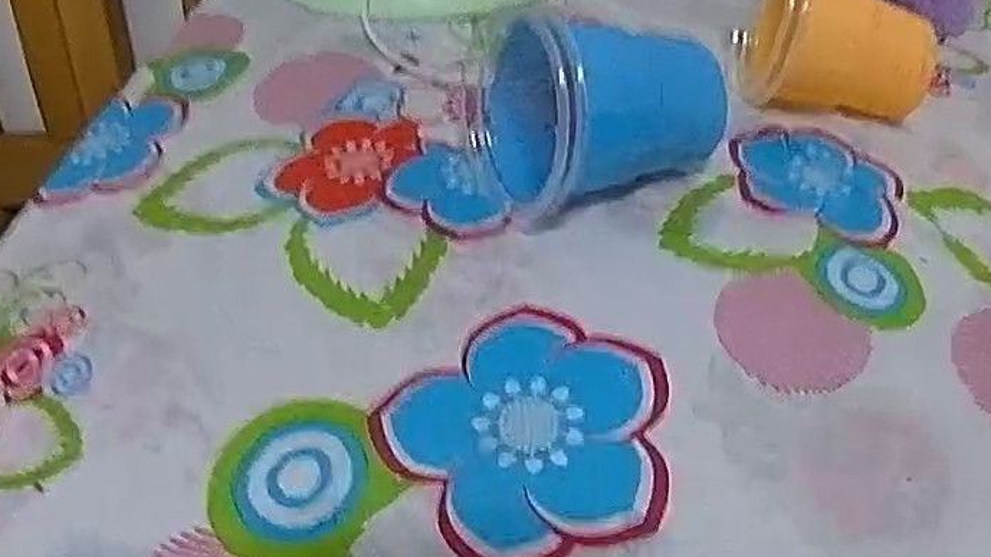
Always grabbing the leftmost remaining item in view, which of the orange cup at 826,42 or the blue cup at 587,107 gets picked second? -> The orange cup
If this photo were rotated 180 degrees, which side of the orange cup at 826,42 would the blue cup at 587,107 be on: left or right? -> Right
